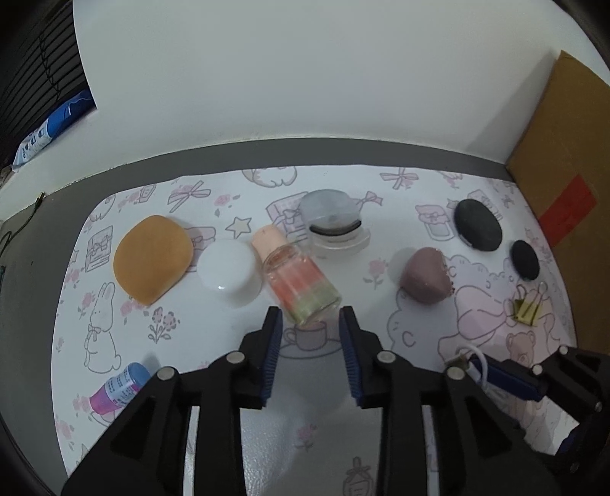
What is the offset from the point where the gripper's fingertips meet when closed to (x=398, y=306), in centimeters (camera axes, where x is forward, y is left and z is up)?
(0.5, -5.5, 0.1)

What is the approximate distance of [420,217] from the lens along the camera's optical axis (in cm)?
17.4

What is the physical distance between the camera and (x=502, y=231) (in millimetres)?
174

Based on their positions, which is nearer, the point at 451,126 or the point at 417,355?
the point at 417,355

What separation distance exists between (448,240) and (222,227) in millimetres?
174

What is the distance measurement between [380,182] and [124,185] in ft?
0.862

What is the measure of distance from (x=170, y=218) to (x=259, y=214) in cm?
7.6

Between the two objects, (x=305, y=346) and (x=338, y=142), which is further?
(x=338, y=142)

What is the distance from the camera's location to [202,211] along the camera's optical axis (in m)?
0.167

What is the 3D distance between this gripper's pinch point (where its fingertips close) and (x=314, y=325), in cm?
0.7

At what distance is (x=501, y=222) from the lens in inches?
7.11

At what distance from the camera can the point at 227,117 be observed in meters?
0.192

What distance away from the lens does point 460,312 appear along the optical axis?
0.133 meters

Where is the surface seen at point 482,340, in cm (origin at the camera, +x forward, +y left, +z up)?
(12.2, -11.9, -6.2)

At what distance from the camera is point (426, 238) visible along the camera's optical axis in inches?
6.41

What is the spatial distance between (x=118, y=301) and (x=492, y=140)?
0.436 metres

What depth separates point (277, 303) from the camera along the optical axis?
0.135m

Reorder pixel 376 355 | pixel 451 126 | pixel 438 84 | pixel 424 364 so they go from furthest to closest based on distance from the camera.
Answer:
1. pixel 451 126
2. pixel 438 84
3. pixel 424 364
4. pixel 376 355

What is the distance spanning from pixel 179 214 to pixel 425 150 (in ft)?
0.847

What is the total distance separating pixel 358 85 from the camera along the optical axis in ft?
0.571

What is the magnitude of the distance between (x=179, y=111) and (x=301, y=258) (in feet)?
0.635

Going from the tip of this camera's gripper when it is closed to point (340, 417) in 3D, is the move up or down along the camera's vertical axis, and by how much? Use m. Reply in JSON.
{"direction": "down", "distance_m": 0.054}

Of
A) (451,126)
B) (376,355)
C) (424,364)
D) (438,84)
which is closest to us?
(376,355)

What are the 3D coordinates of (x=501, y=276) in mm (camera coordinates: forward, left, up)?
(149, -162, -20)

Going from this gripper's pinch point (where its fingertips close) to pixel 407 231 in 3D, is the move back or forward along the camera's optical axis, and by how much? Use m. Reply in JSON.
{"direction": "forward", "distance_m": 0.035}

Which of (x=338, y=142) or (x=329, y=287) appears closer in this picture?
(x=329, y=287)

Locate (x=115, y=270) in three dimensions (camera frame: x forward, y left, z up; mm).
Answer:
(122, 138, -13)
